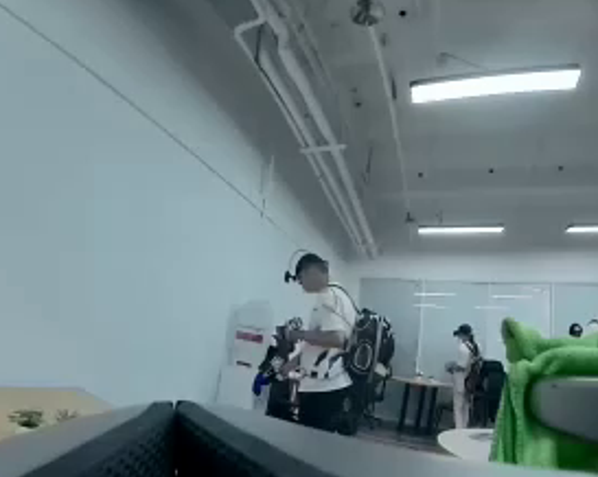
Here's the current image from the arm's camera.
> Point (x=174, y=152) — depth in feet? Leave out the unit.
5.9
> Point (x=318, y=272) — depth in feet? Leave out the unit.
7.5
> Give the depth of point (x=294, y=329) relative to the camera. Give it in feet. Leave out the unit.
6.7
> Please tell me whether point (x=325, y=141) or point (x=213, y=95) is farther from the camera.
point (x=325, y=141)
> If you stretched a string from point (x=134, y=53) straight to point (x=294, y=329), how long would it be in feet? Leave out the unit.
6.1
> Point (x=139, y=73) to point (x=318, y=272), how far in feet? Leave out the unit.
5.4
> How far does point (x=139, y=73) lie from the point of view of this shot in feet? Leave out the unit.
5.0
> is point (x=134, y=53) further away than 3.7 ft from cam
yep
